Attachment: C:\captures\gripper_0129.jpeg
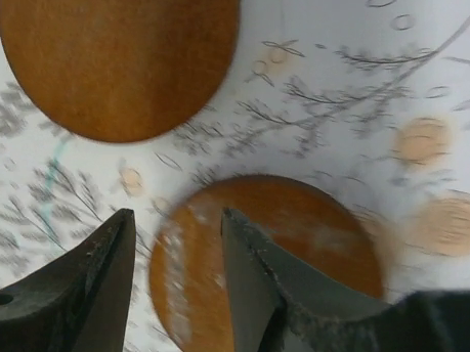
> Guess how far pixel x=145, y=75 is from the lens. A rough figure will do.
Around 186 mm
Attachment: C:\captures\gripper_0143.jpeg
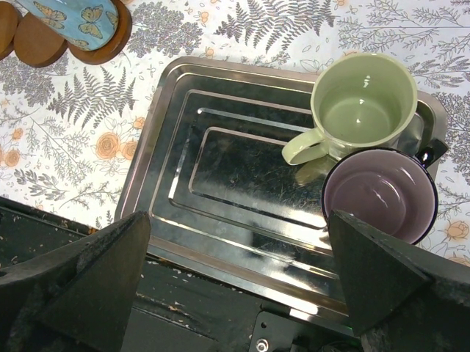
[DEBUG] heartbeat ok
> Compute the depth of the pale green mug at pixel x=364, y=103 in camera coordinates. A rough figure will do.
Around 349 mm
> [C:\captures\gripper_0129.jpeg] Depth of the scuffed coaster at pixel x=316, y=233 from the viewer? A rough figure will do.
Around 197 mm
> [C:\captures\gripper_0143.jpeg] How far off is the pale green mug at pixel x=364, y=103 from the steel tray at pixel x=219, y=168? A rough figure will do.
Around 183 mm
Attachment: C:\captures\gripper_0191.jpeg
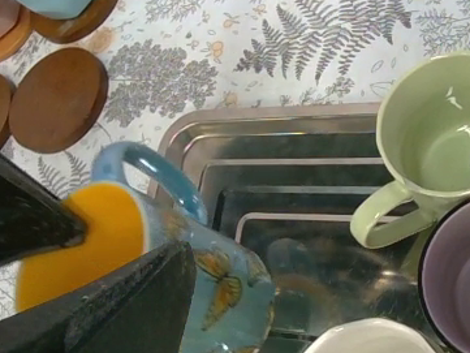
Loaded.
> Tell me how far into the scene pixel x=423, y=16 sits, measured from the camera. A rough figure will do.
Around 424 mm
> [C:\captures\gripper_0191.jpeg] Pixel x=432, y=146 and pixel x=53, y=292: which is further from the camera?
Pixel x=432, y=146
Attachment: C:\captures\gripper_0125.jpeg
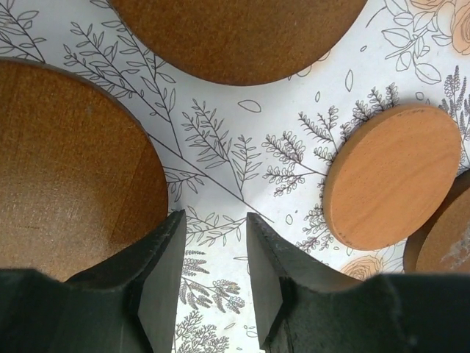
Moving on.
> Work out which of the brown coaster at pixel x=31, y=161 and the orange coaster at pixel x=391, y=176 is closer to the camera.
The brown coaster
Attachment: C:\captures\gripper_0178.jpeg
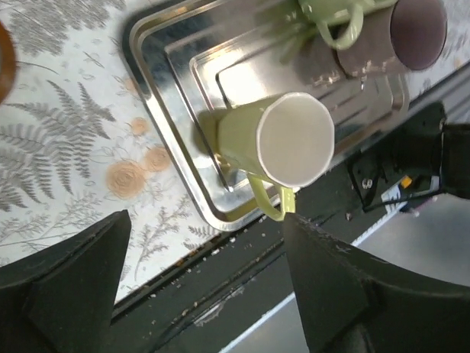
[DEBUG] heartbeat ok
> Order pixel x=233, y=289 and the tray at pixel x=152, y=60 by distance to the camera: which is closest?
The tray at pixel x=152, y=60
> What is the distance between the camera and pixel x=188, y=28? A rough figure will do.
Around 348 mm
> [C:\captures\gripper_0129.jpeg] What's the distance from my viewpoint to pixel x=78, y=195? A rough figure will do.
Around 221 mm
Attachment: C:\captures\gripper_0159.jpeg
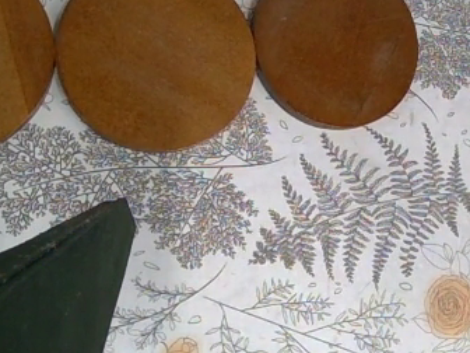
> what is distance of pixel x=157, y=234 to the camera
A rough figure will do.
Around 345 mm
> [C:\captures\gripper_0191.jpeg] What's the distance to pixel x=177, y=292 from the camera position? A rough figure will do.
Around 142 mm
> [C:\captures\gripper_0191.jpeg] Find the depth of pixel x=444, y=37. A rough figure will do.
Around 409 mm
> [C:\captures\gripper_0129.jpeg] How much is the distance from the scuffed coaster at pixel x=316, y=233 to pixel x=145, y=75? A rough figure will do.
Around 100 mm
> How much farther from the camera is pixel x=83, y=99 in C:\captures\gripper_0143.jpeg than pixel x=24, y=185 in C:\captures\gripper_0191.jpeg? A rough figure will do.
197 mm
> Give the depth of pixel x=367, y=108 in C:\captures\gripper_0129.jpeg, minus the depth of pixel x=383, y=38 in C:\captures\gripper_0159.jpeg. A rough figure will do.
-182 mm
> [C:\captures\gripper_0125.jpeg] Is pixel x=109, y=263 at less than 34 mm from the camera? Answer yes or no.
No
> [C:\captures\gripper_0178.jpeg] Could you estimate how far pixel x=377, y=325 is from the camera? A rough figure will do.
Around 69 mm
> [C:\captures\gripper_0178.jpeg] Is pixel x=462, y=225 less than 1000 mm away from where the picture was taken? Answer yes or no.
Yes
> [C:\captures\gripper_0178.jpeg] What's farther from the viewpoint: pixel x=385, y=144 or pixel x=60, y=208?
Pixel x=385, y=144
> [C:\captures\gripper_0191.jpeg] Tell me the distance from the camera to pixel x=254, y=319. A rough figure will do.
Around 335 mm
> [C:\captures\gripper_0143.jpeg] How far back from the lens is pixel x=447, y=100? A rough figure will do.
Around 336 mm
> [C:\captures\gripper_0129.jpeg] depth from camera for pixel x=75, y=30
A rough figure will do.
Around 184 mm
